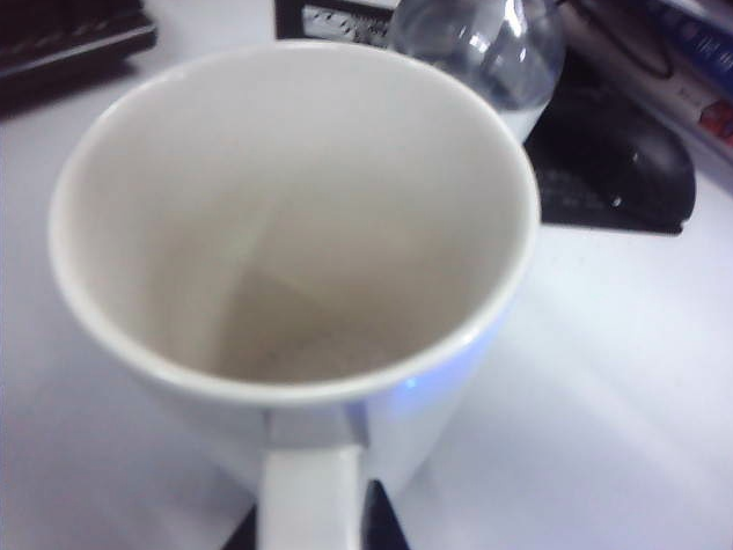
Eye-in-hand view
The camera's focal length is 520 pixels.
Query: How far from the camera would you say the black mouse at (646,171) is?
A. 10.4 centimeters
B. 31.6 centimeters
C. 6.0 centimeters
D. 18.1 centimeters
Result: B.
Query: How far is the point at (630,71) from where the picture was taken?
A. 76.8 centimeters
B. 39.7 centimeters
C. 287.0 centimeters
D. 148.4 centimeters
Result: B.
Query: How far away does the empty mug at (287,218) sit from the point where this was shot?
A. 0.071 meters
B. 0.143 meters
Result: B.
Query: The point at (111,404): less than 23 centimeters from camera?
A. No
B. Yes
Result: B.
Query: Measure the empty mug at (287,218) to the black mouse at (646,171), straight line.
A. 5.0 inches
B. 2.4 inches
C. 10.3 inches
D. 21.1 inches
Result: C.
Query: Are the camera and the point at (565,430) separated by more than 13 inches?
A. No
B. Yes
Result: A.
